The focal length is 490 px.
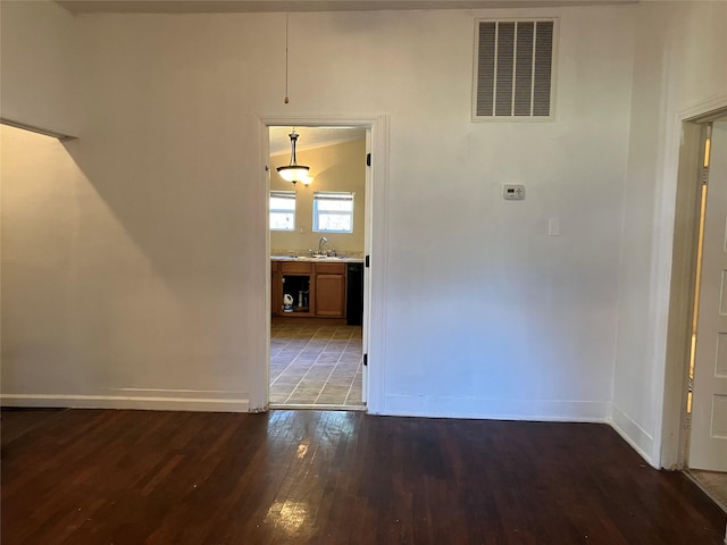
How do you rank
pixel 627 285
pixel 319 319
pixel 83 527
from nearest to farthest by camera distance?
pixel 83 527, pixel 627 285, pixel 319 319

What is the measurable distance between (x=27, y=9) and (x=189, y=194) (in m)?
1.44

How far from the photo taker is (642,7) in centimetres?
317

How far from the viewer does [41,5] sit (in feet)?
10.4

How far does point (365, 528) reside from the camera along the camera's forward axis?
7.40 ft

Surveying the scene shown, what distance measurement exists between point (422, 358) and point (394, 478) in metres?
1.02

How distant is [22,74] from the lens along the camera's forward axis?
3.04 metres

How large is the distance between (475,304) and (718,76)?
6.11ft

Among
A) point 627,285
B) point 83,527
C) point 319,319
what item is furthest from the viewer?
point 319,319

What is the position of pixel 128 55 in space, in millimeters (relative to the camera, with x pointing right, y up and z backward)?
(-1650, 1530, -3475)

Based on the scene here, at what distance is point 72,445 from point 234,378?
107 centimetres

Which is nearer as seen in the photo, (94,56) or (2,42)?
(2,42)

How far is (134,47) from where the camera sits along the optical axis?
11.4 feet

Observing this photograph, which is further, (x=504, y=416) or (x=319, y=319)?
(x=319, y=319)

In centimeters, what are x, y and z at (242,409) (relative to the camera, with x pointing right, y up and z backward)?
(-89, -101, -363)

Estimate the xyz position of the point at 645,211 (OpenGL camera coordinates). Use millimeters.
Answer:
(1755, 378, -3072)

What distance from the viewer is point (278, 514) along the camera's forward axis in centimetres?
235

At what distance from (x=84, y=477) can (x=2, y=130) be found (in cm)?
254

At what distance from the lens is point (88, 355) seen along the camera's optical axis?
367 centimetres

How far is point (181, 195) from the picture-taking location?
355cm

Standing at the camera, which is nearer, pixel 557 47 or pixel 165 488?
pixel 165 488

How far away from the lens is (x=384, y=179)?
11.3 feet

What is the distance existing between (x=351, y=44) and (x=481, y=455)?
282 cm
